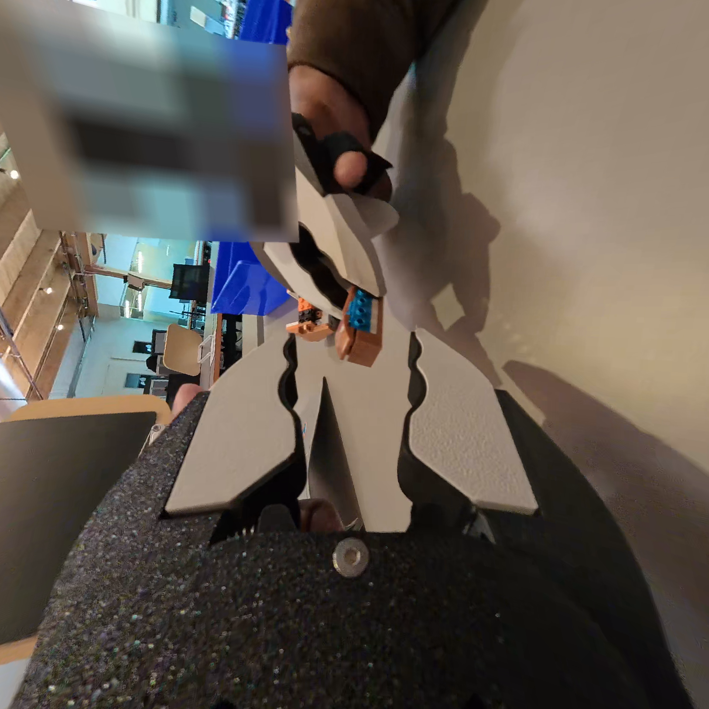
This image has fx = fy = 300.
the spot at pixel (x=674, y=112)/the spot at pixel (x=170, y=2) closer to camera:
The spot at pixel (x=674, y=112)
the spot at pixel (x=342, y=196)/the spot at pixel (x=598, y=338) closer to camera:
The spot at pixel (x=598, y=338)
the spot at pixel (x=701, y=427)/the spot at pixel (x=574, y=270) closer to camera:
The spot at pixel (x=701, y=427)
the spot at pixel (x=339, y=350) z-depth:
14.7 cm
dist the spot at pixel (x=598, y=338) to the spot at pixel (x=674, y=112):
9.1 cm
